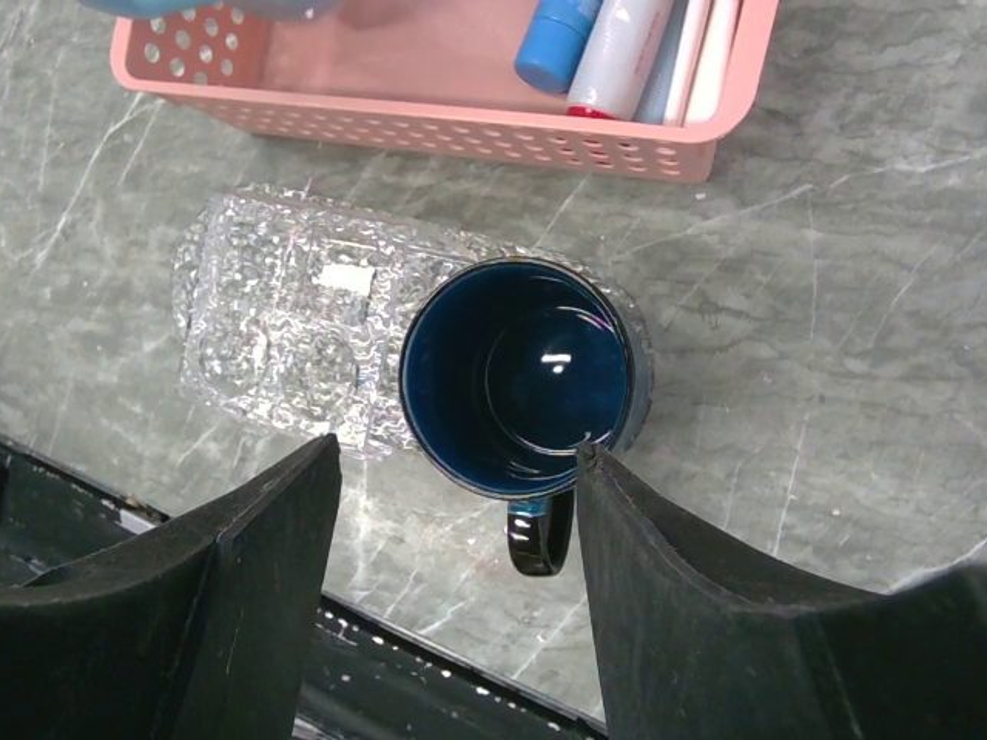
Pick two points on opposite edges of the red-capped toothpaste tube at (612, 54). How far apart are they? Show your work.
Physical size ≈ 3.1 cm
Edges: (586, 45), (651, 68)
Size in the image = √((651 - 586)² + (68 - 45)²) = 69 px
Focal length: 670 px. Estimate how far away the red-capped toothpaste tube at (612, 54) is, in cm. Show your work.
Depth = focal length × physical size / size in the image = 670 × 3.1 / 69 = 30.1 cm
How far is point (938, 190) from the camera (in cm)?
27.9
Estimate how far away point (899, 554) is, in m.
0.278
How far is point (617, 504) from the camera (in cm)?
10.2
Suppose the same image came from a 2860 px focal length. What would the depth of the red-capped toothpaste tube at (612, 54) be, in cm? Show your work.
Depth = focal length × physical size / size in the image = 2860 × 3.1 / 69 = 128.5 cm
